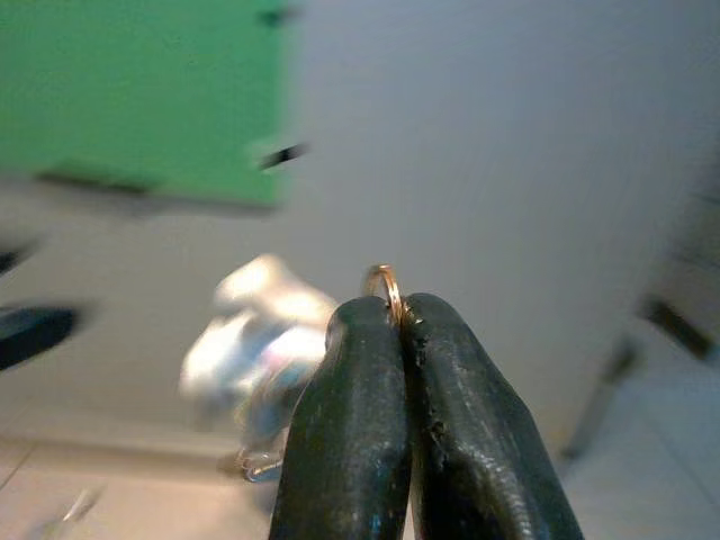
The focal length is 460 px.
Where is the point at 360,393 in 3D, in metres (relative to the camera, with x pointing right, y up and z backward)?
(0.000, -0.017, -0.060)

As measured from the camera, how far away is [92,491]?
0.887 meters

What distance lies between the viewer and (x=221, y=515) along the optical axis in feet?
2.843

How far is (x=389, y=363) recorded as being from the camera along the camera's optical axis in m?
0.066

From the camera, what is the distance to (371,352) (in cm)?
6.7

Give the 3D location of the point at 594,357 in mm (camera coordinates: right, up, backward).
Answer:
(439, -172, -843)

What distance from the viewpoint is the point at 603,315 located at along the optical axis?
81.9 centimetres

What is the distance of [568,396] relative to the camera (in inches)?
34.29

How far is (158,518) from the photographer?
0.852 m

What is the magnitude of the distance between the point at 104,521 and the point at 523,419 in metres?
1.025

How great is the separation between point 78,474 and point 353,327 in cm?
109.2

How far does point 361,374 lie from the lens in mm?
64

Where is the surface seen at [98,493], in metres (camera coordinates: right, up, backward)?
(-0.505, -0.444, -0.883)

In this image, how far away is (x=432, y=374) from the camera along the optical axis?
2.55 inches
